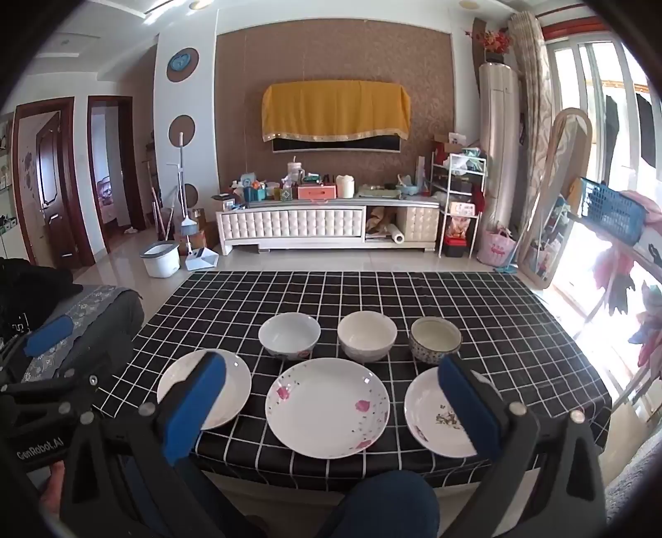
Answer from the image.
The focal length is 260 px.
Query: Distance of the pink-flower plate at 327,408 from the lens? I need it in meters. Leave out the unit.
Result: 0.362
Query: Give a pixel on a plain plate, and its distance along the optical axis in meters.
Result: 236,385, 0.387 m
